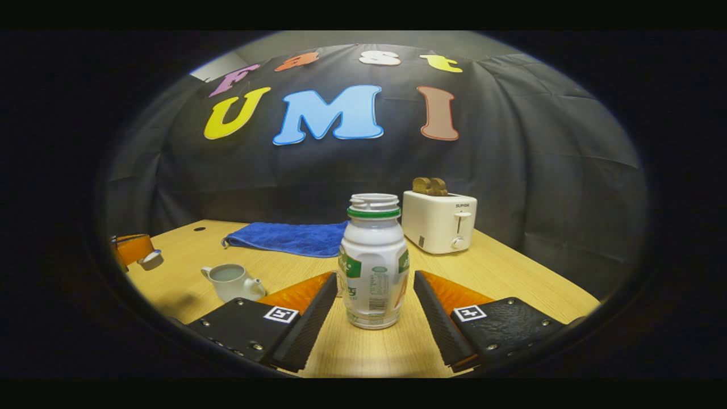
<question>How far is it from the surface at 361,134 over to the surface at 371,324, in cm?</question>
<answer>50.9 cm</answer>
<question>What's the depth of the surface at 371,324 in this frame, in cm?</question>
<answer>15.5 cm</answer>
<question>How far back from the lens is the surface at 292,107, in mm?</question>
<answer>391 mm</answer>
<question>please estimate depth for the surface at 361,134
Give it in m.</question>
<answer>0.450 m</answer>
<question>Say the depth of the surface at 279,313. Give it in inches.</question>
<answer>2.6 in</answer>
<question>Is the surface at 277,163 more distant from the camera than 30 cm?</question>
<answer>yes</answer>
